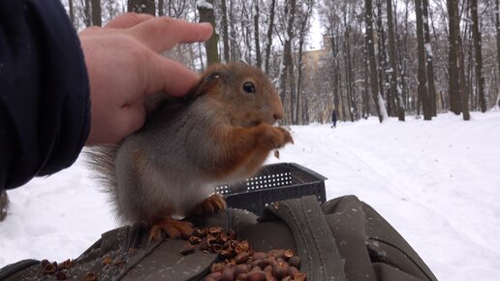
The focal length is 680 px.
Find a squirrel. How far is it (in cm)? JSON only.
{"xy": [192, 149], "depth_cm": 61.9}
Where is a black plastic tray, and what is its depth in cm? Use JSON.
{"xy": [273, 187], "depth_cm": 86.6}
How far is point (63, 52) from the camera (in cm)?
40.7
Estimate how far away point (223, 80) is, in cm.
65.4
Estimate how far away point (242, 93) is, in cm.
64.7
